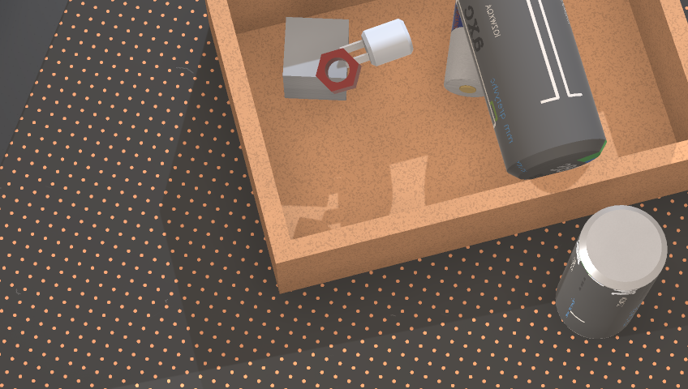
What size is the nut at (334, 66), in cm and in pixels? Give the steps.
True size ≈ 3.2 cm
Edges: (322, 54), (355, 88)
Size in pixels = √((355 − 322)² + (88 − 54)²) = 47 px
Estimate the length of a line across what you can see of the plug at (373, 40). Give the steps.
True size ≈ 2.5 cm
Edges: (369, 28), (382, 63)
Size in pixels = √((382 − 369)² + (63 − 28)²) = 37 px
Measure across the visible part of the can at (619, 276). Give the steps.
True size ≈ 5.1 cm
Edges: (572, 253), (648, 291)
Size in pixels = √((648 − 572)² + (291 − 253)²) = 85 px
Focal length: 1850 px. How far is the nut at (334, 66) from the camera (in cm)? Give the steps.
Distance = focal length × true size ÷ size in pixels = 1850 × 3.2 ÷ 47 = 126.0 cm
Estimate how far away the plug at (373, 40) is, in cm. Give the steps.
Distance = focal length × true size ÷ size in pixels = 1850 × 2.5 ÷ 37 = 125.0 cm
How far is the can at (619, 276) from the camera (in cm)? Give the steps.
Distance = focal length × true size ÷ size in pixels = 1850 × 5.1 ÷ 85 = 111.0 cm
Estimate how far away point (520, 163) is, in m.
1.18
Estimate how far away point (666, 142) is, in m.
1.26
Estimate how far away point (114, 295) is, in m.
1.23
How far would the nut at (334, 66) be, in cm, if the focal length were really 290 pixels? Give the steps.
Distance = focal length × true size ÷ size in pixels = 290 × 3.2 ÷ 47 = 19.7 cm
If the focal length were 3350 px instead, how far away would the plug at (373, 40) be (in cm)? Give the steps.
Distance = focal length × true size ÷ size in pixels = 3350 × 2.5 ÷ 37 = 226.4 cm
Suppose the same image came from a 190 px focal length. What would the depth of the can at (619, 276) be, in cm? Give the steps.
Distance = focal length × true size ÷ size in pixels = 190 × 5.1 ÷ 85 = 11.4 cm
